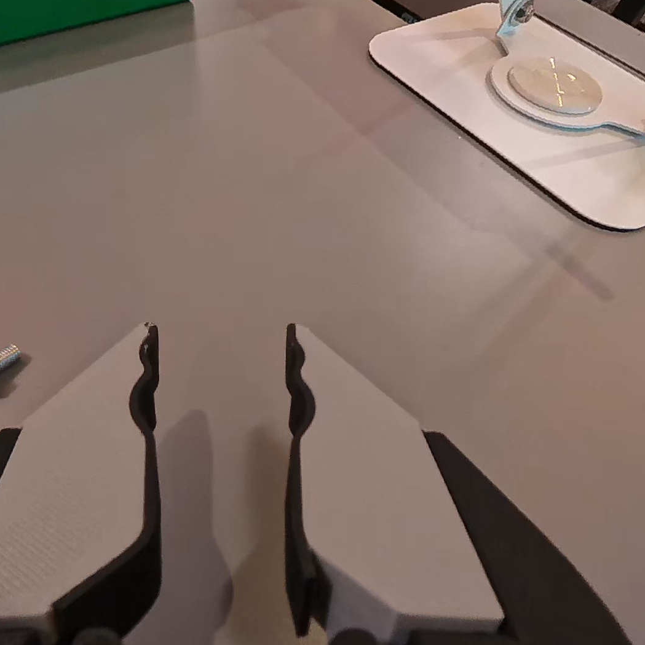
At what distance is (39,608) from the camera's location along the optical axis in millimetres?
53

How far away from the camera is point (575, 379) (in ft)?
0.85

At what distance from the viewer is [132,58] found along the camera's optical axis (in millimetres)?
335

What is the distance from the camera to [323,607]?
6.9 cm

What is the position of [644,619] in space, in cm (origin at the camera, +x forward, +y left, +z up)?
(19.6, -11.2, -11.0)

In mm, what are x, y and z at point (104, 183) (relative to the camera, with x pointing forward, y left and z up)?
(261, 123, 75)

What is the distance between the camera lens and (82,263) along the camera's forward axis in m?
0.23

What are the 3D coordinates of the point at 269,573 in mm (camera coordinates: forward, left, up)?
(167, 21, -90)

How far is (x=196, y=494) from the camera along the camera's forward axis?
0.578 feet

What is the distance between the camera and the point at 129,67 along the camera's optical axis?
12.90 inches

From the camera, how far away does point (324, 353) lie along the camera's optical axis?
0.394ft

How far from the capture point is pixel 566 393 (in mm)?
251
